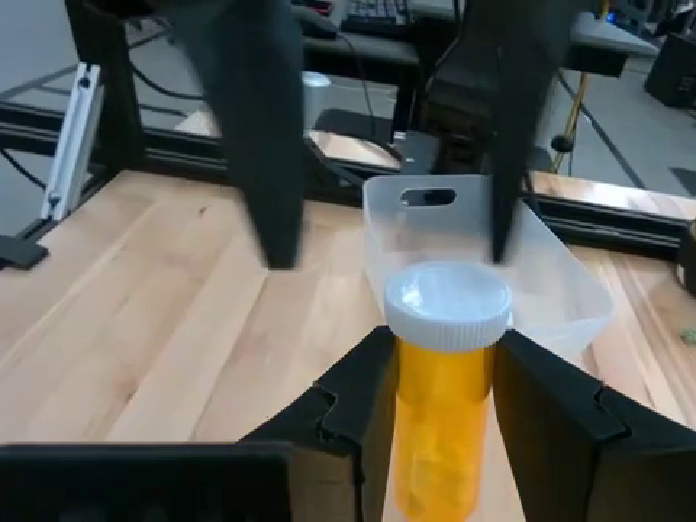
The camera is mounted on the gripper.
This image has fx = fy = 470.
Before I do anything, I need to know how wide the white cap at (447, 296) is.
2.5 cm
From the camera, how far is the white cap at (447, 296)?
9.6 cm
